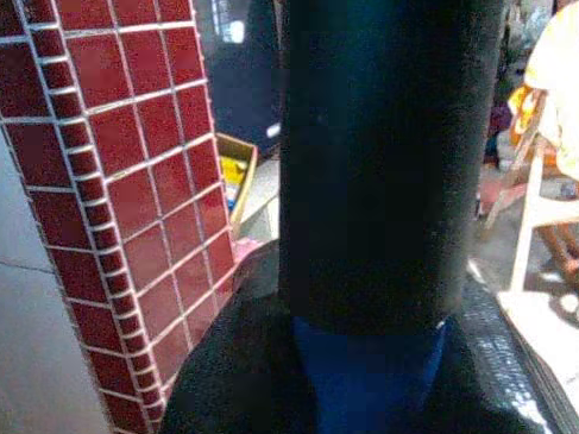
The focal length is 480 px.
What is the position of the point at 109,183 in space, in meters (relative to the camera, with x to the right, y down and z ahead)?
(-0.129, -0.024, 0.354)

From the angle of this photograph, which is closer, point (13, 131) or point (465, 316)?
point (465, 316)

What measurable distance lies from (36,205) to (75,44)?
0.12 m

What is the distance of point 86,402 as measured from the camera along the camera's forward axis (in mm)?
472

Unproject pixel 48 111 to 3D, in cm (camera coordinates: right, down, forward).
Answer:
(-15.6, -6.8, 32.0)

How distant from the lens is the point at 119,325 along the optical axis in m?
0.39

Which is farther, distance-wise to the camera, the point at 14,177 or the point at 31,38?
the point at 14,177

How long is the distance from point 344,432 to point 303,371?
0.01 meters

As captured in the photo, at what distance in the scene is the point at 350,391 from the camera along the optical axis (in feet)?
0.20

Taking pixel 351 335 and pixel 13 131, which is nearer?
pixel 351 335

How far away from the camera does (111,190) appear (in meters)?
0.35

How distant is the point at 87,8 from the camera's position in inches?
12.67

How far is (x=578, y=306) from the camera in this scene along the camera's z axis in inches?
53.64

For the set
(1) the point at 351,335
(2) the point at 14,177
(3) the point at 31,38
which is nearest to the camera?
(1) the point at 351,335

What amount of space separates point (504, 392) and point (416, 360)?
0.034 ft

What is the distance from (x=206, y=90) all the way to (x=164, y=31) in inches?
2.74

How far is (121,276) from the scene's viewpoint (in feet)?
1.22

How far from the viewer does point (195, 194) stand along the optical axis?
0.45 metres

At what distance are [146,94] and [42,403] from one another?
365mm

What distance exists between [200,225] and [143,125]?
0.12m

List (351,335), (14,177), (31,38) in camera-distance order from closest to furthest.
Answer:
(351,335)
(31,38)
(14,177)

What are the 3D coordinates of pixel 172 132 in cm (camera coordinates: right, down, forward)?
(-9.7, -7.1, 41.1)

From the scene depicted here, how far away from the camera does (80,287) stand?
384 mm
